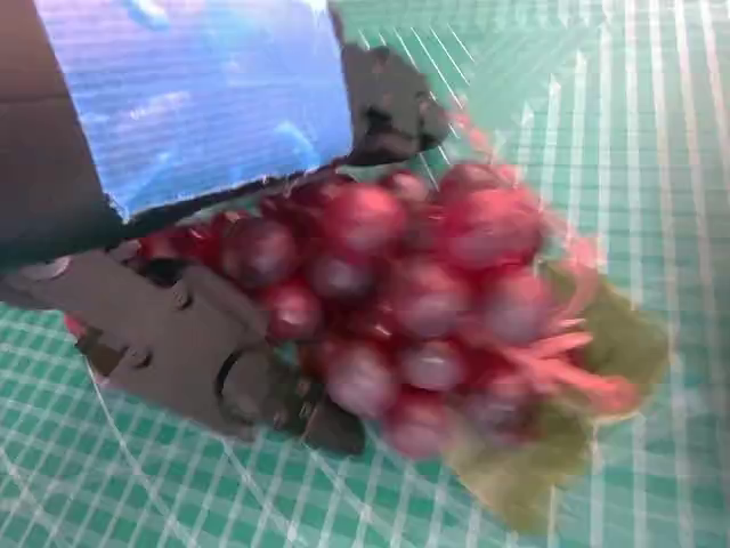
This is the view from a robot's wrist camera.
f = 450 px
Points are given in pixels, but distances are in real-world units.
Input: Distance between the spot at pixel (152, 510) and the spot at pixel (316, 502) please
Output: 49 mm.
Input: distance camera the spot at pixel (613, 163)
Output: 156 mm.
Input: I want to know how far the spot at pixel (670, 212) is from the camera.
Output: 141 mm.
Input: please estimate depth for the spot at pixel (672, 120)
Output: 160 mm.
